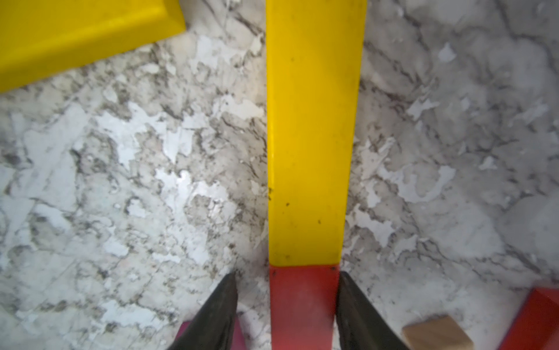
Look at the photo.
How far do you reckon the red bar at pixel (302,306) is from the yellow bar at pixel (311,136) (inches)? Number only. 2.7
how far apart pixel (166,77) and pixel (492,62)
Answer in inches. Number only. 4.9
Not the pixel distance, the real one: how far is pixel (511,130) from pixel (192,267) (inches)? Number only. 6.1
How far into the scene is pixel (166,77), counting from the camera (inches)? Number only. 2.8
What is the direct line distance between pixel (76,234) and pixel (352,334) (inches)? Number only. 4.9
So how far away from us is the red bar at pixel (302,306) in this picture (inches)? Number only. 3.3
Find the distance between the yellow bar at pixel (311,136) and the camera. Answer in inches. Number only. 2.6
